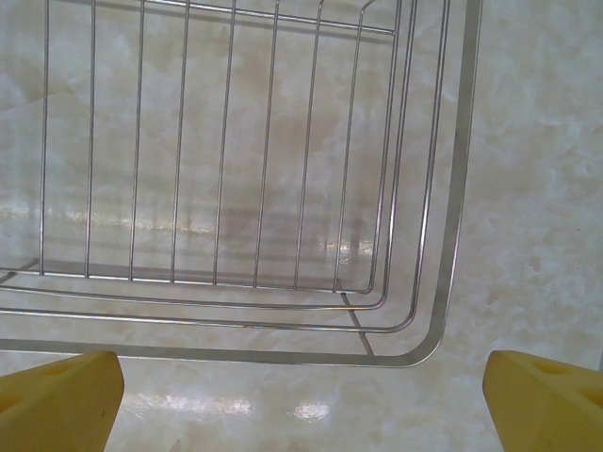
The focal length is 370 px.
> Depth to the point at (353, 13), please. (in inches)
approx. 11.4 in
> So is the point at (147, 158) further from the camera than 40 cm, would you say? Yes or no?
no
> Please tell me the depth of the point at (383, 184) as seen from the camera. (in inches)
approx. 11.9 in
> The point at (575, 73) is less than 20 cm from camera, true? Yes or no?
no
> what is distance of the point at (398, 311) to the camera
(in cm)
approx. 31.4 cm
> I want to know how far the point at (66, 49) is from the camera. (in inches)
approx. 10.6 in
